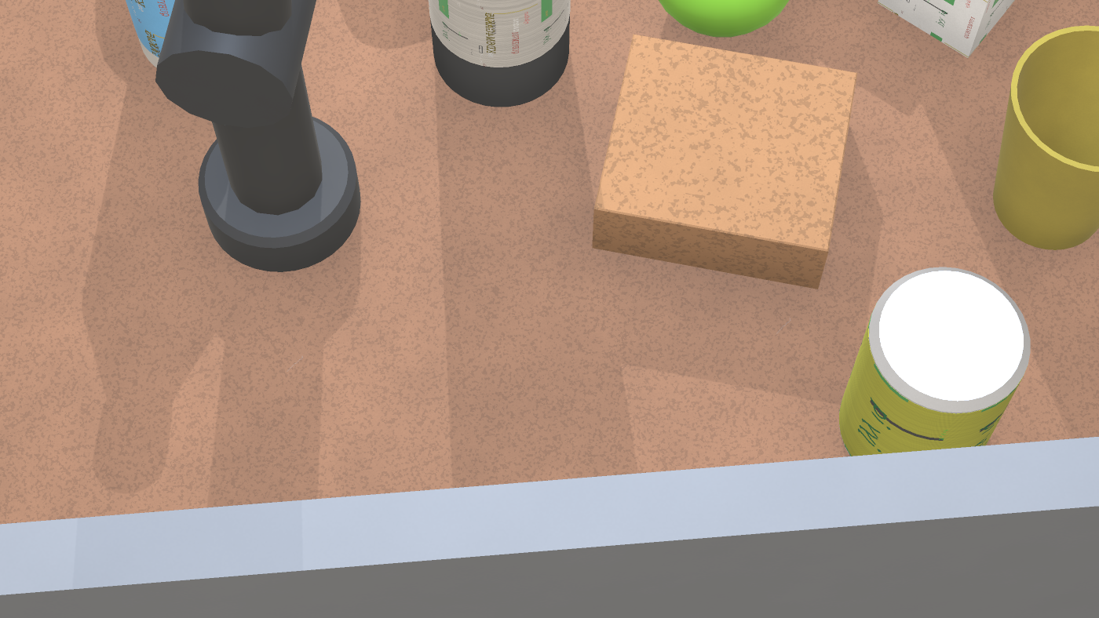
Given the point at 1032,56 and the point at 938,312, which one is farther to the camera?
the point at 1032,56

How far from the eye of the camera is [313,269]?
102.6 cm

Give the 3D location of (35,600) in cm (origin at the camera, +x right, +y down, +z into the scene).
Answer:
(-13.8, 7.8, 52.0)

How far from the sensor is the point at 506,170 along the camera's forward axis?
1.053 meters

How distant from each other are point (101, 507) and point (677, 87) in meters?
0.366

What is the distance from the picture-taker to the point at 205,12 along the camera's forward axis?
843 mm

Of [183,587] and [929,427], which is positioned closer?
[183,587]

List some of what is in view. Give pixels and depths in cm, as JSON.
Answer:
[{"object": "box", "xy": [724, 161], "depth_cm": 100.4}]

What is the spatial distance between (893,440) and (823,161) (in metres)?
0.163

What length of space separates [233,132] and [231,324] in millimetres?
124

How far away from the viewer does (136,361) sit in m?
1.002

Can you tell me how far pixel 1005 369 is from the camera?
0.880 metres

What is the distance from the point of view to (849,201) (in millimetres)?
1044

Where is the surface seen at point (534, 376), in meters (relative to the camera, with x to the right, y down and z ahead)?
(-0.007, 0.035, 0.999)

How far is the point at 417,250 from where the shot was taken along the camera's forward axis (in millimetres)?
1031

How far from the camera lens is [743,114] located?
3.335ft

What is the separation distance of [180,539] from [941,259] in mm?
600

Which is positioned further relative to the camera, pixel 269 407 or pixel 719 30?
pixel 719 30
